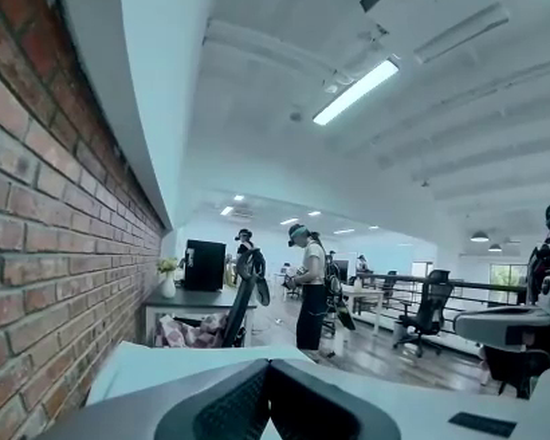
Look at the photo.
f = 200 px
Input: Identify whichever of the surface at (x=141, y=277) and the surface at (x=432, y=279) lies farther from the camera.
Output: The surface at (x=432, y=279)
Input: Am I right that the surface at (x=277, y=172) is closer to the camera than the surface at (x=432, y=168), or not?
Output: Yep
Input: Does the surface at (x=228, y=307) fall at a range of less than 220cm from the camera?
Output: Yep
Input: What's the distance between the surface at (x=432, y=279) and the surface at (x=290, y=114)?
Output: 275cm
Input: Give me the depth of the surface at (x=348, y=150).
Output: 385cm
